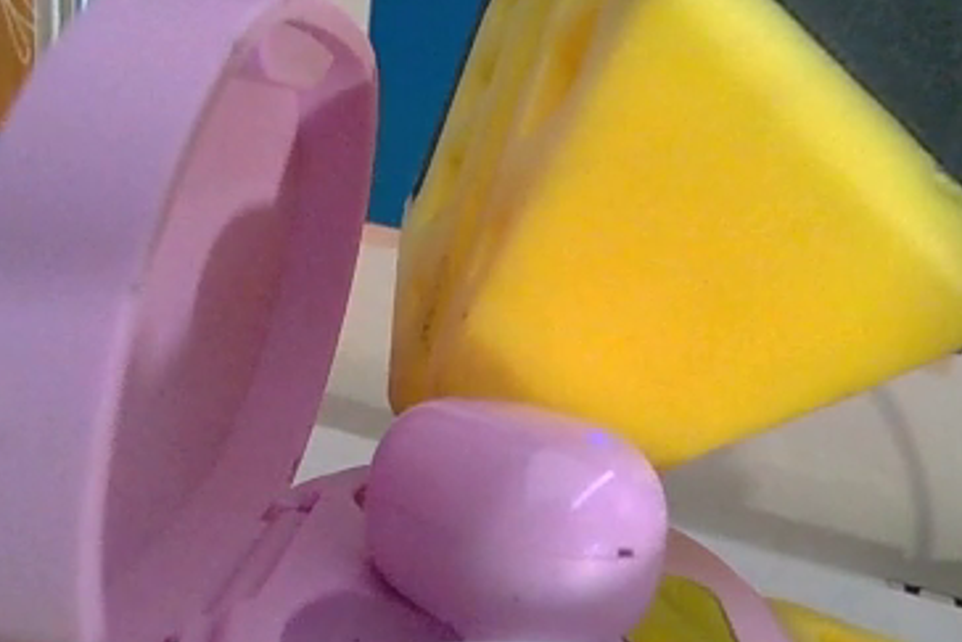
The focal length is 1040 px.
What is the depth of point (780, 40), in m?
0.060
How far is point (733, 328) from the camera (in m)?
0.067
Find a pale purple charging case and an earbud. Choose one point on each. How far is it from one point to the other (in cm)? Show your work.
Pale purple charging case: at (188, 70), depth ≈ 4.3 cm
Earbud: at (516, 519), depth ≈ 6.0 cm
Difference across the image ≈ 2.7 cm
Depth difference = 6.0 − 4.3 = 1.7 cm
Distance = √(difference across the image² + depth difference²) = √(2.7² + 1.7²) = 3.2 cm
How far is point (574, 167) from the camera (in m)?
0.066
